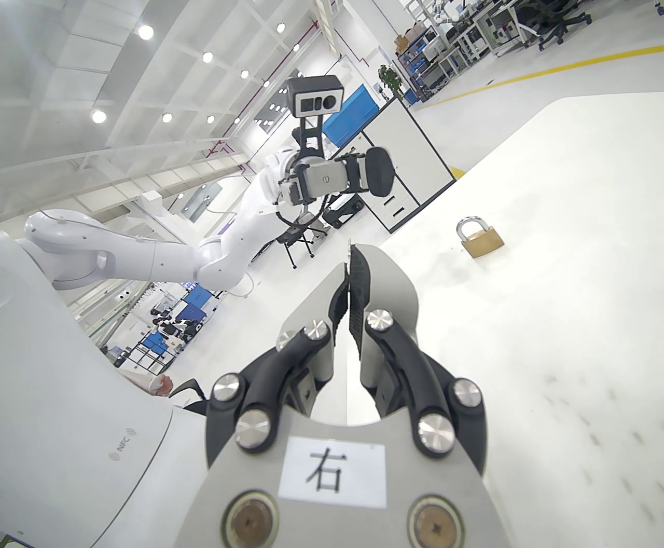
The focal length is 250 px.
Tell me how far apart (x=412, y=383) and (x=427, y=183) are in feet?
8.070

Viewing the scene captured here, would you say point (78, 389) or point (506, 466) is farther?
point (78, 389)

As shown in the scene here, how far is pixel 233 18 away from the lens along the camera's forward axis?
3.624 metres

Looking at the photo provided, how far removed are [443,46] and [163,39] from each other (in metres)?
4.602

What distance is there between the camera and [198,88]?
166.13 inches

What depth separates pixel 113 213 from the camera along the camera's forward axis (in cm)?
402.4

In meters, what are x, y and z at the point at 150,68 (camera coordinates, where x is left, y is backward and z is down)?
(2.437, -3.180, -2.581)

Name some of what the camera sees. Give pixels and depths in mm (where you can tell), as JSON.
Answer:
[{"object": "key", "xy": [349, 242]}, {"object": "gold lock", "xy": [478, 236], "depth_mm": 332}]

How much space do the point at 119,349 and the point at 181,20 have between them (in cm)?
514.9

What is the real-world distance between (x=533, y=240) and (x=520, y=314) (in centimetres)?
10.5

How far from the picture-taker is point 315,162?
34.3 cm

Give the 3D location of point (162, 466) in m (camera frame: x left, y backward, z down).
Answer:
(0.208, -0.286, 0.260)

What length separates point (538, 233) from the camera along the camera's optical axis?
29.4 cm

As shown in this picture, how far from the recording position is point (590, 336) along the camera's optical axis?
18.8 cm

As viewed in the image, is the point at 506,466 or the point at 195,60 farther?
the point at 195,60

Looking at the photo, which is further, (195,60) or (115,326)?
(115,326)

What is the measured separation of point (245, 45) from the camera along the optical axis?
4255 mm

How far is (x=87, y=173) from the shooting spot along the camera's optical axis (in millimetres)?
3628
